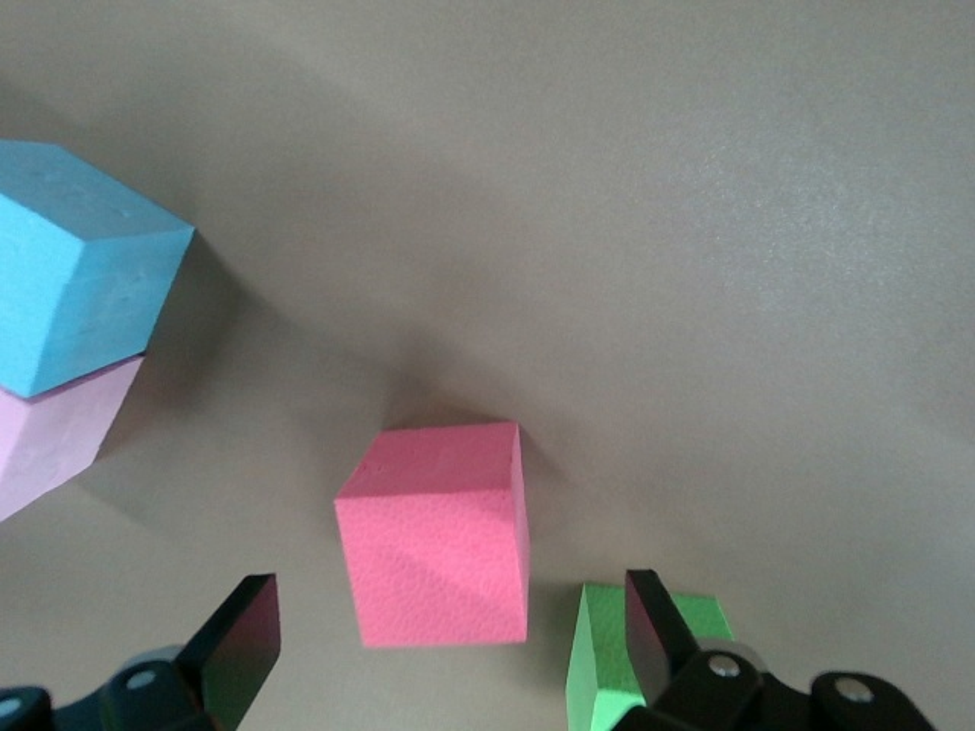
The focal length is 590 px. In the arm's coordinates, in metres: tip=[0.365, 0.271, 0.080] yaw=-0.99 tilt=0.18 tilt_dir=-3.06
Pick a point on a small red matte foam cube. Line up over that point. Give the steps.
Small red matte foam cube: at (431, 503)
Spot straight below the gripper: (463, 536)
Offset right in the picture ≈ -0.010 m
Offset up in the picture ≈ 0.011 m
Picture right, in the arm's axes = (cos(yaw), sin(yaw)) = (cos(-0.99), sin(-0.99)) = (0.549, -0.836)
Picture up, in the arm's axes = (-sin(yaw), cos(yaw)) = (0.836, 0.549)
Move = offset right × picture right + offset up × picture up = -0.010 × (0.549, -0.836) + 0.011 × (0.836, 0.549) = (0.004, 0.014) m
Goal = tip + move = (0.365, 0.271) + (0.004, 0.014) = (0.369, 0.285) m
Length of the move = √(0.004² + 0.014²) = 0.015 m
Lined up already (within 0.02 m)? 0.015 < 0.02, so yes
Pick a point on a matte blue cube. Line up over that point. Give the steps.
Matte blue cube: at (93, 252)
Spot straight below the gripper: (463, 536)
Offset right in the picture ≈ -0.112 m
Offset up in the picture ≈ 0.089 m
Picture right, in the arm's axes = (cos(yaw), sin(yaw)) = (cos(-0.99), sin(-0.99)) = (0.549, -0.836)
Picture up, in the arm's axes = (-sin(yaw), cos(yaw)) = (0.836, 0.549)
Move = offset right × picture right + offset up × picture up = -0.112 × (0.549, -0.836) + 0.089 × (0.836, 0.549) = (0.013, 0.142) m
Goal = tip + move = (0.365, 0.271) + (0.013, 0.142) = (0.378, 0.413) m
Length of the move = √(0.013² + 0.142²) = 0.143 m
Lined up already (within 0.02 m)? 0.143 ≥ 0.02, so no
